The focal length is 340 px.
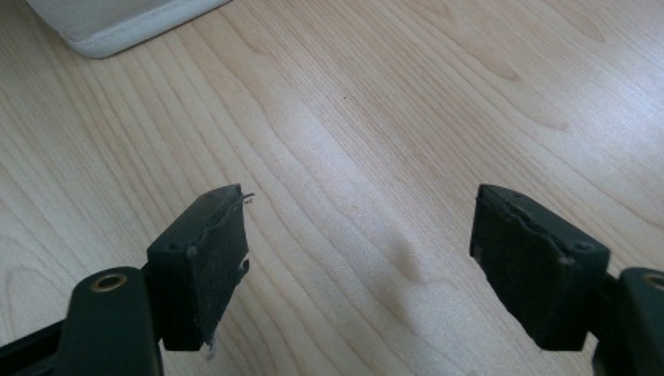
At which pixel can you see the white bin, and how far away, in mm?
(118, 24), 151 mm

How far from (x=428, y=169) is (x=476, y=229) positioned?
0.185 feet

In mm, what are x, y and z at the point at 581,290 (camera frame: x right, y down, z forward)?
(50, 20, 67)

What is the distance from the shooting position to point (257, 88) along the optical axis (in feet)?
0.516

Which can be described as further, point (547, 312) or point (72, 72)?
point (72, 72)

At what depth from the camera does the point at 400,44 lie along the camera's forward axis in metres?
0.171

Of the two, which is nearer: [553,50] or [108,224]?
[108,224]

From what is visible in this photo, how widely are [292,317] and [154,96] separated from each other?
11.3 cm

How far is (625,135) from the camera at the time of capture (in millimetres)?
165

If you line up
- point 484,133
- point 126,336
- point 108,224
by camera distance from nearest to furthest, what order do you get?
point 126,336 → point 108,224 → point 484,133

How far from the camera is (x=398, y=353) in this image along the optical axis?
127 mm

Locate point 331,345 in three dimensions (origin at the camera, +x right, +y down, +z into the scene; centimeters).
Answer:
(0.0, 5.9, 12.6)

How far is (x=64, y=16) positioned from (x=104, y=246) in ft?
0.306

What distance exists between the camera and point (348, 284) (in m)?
0.134

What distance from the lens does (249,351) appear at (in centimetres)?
12.4

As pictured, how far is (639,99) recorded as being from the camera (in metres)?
0.172

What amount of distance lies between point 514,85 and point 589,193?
0.062 meters

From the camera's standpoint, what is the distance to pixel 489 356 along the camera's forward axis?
129 millimetres
